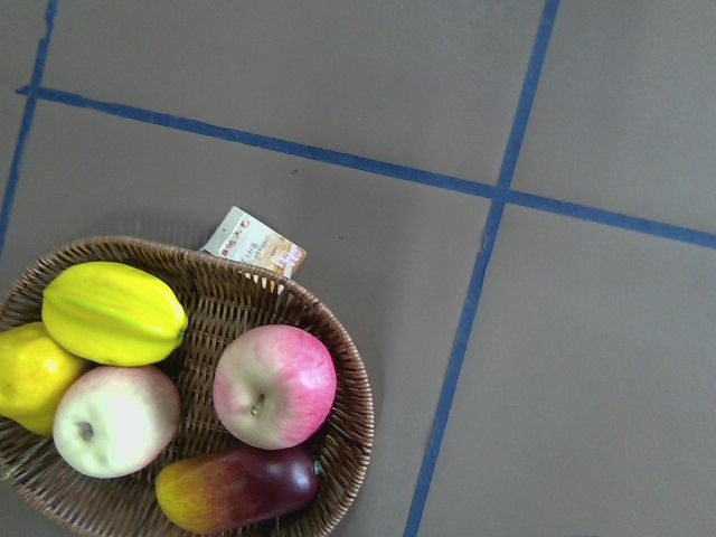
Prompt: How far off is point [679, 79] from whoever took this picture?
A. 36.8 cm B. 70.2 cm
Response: A

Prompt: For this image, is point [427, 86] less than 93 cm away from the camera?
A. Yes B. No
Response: A

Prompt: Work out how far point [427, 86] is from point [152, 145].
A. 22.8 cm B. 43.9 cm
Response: A

